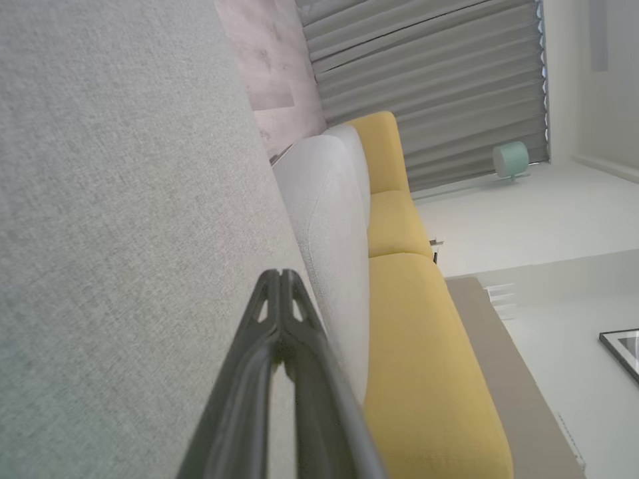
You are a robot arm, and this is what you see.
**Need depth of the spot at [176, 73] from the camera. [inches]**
~8.6 in

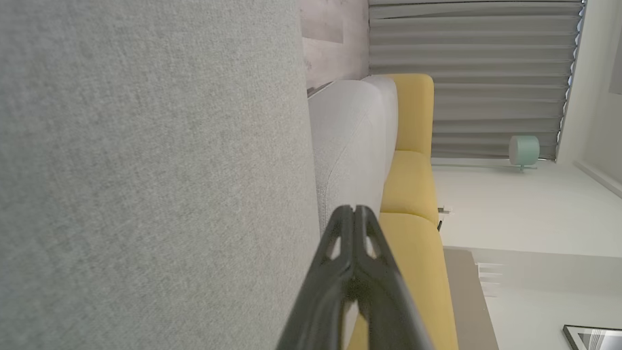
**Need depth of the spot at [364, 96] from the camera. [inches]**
~48.7 in

